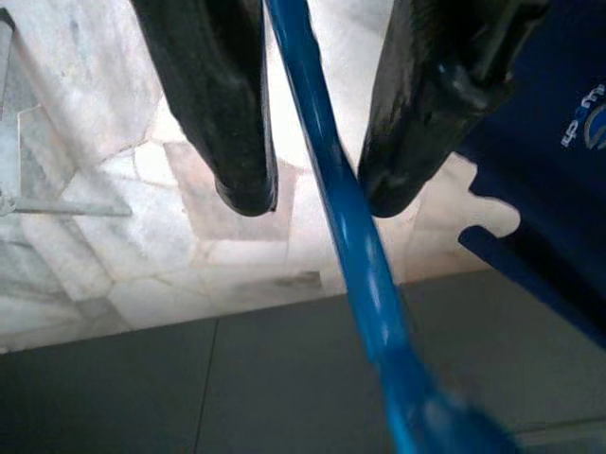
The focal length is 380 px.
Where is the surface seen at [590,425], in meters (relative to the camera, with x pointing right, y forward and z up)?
(0.341, 0.441, -0.231)

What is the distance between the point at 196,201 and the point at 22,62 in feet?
1.379

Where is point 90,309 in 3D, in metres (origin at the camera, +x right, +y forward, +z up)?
(-0.571, 0.998, -0.212)

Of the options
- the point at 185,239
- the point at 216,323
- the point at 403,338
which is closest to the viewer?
the point at 403,338

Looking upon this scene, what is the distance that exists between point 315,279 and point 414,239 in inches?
10.80

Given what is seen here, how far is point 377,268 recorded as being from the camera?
8.2 cm

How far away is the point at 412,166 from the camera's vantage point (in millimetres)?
78

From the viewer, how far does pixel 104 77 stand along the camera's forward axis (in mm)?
738

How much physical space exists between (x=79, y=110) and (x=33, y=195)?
241 millimetres

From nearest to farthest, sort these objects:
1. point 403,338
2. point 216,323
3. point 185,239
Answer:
point 403,338, point 216,323, point 185,239

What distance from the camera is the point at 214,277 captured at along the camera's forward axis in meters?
0.977

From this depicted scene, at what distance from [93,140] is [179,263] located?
0.344 meters

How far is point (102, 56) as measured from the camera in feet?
2.359

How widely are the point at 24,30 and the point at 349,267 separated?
889 mm

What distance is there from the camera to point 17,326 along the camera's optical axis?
101.6 centimetres

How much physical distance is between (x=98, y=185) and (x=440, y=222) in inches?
32.32

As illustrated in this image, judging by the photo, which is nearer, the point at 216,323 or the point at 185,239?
the point at 216,323

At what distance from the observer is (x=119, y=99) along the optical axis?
76.1cm

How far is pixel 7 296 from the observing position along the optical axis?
0.970 meters

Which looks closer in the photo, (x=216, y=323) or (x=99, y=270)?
(x=216, y=323)

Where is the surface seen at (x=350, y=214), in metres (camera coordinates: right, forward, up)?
(0.010, 0.083, 0.004)

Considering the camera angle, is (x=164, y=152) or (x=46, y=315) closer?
(x=164, y=152)

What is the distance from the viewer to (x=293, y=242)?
37.12 inches
